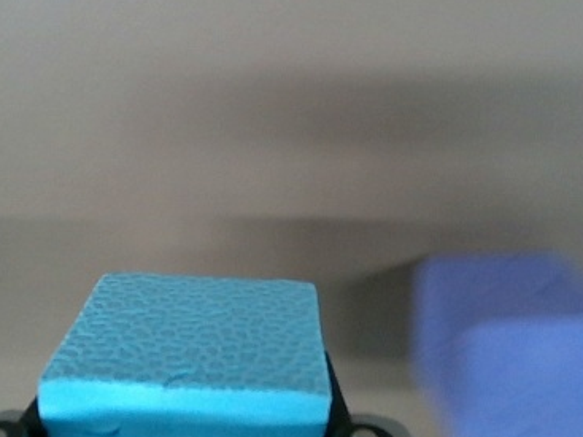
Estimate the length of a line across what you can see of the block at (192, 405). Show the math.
Actual size: about 5.8 cm
Edge pixels: (38, 405), (329, 405)
Size in pixels = 329 - 38 = 291 px
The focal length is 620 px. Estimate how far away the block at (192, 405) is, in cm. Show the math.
Distance from the camera = focal length * actual size / size in pixels = 620 * 5.8 / 291 = 12.4 cm
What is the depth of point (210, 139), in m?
0.276
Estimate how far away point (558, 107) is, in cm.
26.9
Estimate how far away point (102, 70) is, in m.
0.268
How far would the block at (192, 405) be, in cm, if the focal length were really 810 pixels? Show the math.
Distance from the camera = focal length * actual size / size in pixels = 810 * 5.8 / 291 = 16.1 cm
